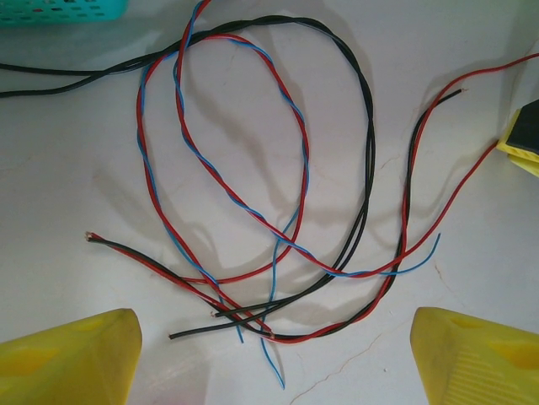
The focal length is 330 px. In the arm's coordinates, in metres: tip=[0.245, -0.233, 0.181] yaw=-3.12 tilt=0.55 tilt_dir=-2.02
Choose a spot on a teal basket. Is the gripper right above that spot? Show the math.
Teal basket: at (21, 16)
Where the gripper would land: (217, 256)
Error right in the picture ≈ -0.120 m
Error up in the picture ≈ 0.152 m
Picture right, in the arm's axes = (cos(yaw), sin(yaw)) = (cos(-3.12), sin(-3.12)) = (-1.000, -0.022)
Picture up, in the arm's axes = (-sin(yaw), cos(yaw)) = (0.022, -1.000)
Move = error right × picture right + error up × picture up = -0.120 × (-1.000, -0.022) + 0.152 × (0.022, -1.000) = (0.123, -0.149) m
Goal = tip + move = (0.245, -0.233) + (0.123, -0.149) = (0.368, -0.382) m
Length of the move = √(0.123² + (-0.149)²) = 0.193 m
Lined up (within 0.02 m)? 0.193 ≥ 0.02, so no
